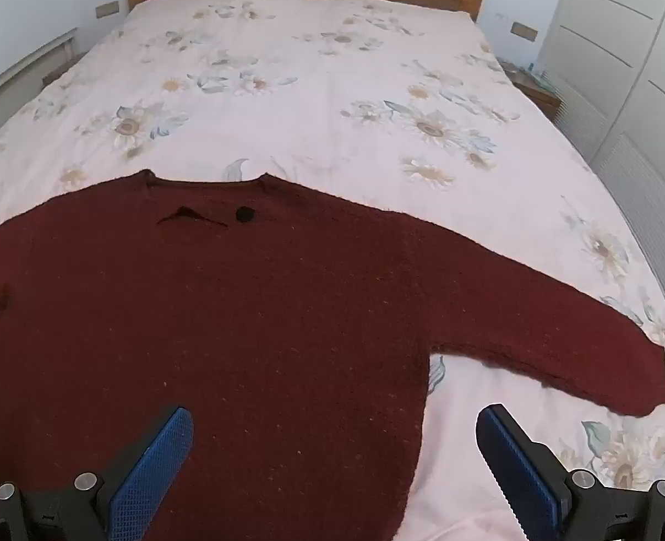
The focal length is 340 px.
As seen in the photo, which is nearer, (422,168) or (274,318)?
(274,318)

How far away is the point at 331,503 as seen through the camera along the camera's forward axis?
0.711ft

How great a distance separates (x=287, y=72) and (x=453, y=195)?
20.51 inches

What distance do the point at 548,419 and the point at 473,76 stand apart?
1.02 m

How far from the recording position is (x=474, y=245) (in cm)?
39.0

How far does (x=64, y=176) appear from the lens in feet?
1.40

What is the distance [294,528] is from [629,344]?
19.34 inches

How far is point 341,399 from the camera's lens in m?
0.27

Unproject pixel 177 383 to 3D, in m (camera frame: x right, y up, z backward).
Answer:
(-0.136, -0.096, -0.263)

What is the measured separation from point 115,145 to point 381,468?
62.0cm

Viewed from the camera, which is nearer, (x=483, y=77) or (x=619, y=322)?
(x=619, y=322)

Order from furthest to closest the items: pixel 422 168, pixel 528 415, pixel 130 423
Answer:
pixel 422 168, pixel 528 415, pixel 130 423

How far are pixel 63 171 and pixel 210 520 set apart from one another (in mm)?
575

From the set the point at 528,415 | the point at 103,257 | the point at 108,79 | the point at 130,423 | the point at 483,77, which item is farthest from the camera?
the point at 483,77

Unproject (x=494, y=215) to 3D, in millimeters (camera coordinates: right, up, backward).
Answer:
(231, 83, -447)

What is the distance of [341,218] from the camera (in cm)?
39.1

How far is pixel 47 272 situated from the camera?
0.31 meters

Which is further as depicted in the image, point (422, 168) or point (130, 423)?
point (422, 168)

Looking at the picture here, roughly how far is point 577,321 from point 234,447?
1.363ft

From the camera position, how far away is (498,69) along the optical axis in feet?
3.35

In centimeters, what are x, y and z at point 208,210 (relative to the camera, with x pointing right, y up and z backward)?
(-14.9, 7.5, -38.8)

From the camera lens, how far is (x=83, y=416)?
0.23 meters

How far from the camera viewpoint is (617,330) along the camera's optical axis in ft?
1.16
